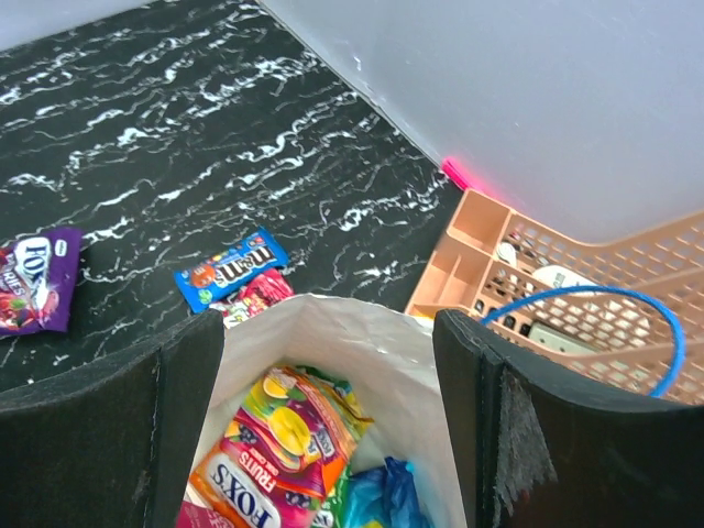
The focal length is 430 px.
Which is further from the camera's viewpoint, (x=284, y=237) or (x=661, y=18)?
(x=284, y=237)

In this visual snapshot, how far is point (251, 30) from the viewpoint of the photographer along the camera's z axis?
30.39 inches

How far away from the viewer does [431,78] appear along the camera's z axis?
63.6cm

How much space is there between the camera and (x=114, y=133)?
2.057 feet

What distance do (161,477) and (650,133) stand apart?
0.556 m

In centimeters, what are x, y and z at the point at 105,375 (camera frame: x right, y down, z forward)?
(-4.8, 2.1, 8.3)

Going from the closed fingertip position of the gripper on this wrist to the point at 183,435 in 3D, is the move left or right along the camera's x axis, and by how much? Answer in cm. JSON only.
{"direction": "left", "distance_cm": 3.5}

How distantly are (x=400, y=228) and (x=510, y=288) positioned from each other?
0.565 feet

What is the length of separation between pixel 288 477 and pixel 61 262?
1.178ft

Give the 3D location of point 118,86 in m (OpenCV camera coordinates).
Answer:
(-0.366, -0.284, 0.668)

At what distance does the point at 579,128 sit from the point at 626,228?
141mm

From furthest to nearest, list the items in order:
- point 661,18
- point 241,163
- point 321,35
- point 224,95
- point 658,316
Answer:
point 321,35
point 224,95
point 241,163
point 658,316
point 661,18

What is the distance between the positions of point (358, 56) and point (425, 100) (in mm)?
151

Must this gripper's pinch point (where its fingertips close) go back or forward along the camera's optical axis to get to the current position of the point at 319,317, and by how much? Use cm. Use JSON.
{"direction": "forward", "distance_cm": 14.6}

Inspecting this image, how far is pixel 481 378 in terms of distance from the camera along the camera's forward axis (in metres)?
0.101

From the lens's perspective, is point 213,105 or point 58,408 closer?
point 58,408

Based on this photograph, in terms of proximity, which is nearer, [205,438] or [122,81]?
[205,438]

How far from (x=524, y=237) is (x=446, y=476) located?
344 millimetres

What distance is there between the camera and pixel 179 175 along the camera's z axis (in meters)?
0.611

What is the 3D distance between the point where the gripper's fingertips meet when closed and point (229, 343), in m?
0.132

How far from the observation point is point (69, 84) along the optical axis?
65.7cm

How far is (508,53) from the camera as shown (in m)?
0.532

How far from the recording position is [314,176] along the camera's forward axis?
644 millimetres

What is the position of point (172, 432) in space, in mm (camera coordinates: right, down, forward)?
(-43, 39, 103)

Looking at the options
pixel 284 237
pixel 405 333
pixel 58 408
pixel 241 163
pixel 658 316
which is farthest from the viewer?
pixel 241 163

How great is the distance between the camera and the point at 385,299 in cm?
57.0

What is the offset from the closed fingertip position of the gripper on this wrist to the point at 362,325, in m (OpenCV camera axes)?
(0.014, 0.021, 0.139)
